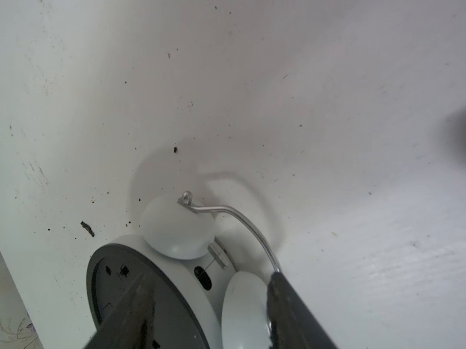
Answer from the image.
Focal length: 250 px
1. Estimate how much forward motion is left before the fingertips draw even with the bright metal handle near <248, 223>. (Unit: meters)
0.062 meters
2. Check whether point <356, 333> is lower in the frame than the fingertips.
yes
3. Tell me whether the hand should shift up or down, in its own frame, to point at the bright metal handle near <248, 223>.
down
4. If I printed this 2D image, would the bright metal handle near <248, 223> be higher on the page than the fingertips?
yes
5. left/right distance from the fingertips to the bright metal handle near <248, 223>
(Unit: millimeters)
25 millimeters to the right
